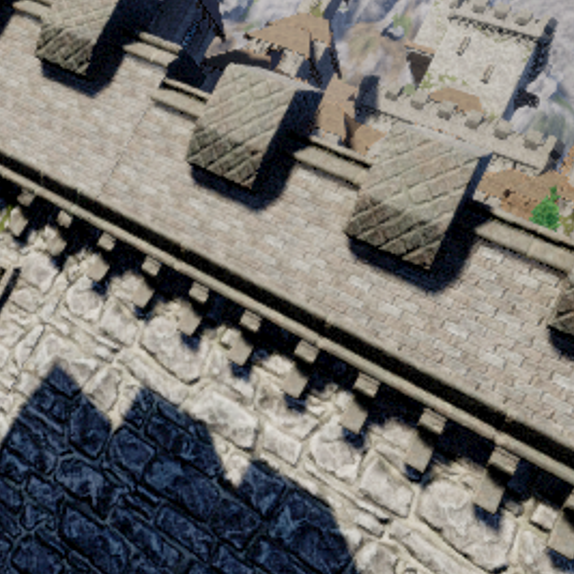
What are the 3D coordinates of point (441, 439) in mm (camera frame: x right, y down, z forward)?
(2154, 2074, 10627)

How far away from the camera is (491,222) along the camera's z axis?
411 inches

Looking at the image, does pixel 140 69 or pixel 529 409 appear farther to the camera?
pixel 140 69

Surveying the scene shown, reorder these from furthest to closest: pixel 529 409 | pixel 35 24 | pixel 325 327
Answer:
pixel 35 24, pixel 325 327, pixel 529 409

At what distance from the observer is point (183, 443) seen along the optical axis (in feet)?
37.6

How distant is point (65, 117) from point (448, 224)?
23.6ft

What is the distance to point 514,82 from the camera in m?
77.6

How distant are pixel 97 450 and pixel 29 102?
21.5 feet

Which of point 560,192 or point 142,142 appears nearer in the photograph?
point 142,142

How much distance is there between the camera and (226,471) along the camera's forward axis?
11.2 meters

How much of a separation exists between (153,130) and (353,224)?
13.4 feet

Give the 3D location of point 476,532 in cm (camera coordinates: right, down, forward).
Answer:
(250, 321, 1037)

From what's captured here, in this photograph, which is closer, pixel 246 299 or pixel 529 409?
pixel 529 409

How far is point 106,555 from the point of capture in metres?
11.5

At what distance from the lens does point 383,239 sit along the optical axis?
34.0ft

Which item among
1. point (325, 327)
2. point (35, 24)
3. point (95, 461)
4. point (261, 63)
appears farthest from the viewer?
point (261, 63)

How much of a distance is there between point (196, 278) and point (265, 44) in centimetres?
5692

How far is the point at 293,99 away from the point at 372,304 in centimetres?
343

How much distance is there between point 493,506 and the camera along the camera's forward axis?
10183 millimetres

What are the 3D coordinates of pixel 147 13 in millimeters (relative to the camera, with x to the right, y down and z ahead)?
(-2760, -5420, 12758)

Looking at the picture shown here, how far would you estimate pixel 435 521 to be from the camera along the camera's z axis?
1050cm

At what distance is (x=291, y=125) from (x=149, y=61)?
3082 mm

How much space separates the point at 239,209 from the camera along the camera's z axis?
11284mm
